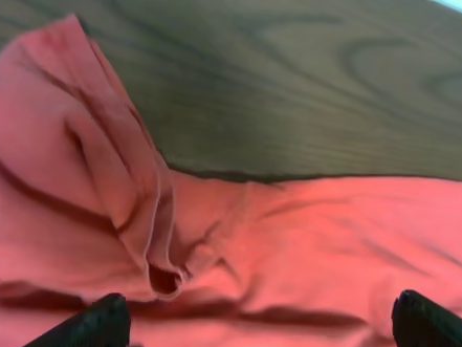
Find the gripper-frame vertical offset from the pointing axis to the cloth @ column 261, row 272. Move the gripper 3.2 inches down.
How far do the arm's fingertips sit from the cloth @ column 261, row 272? Around 5.6 inches, I'd say.
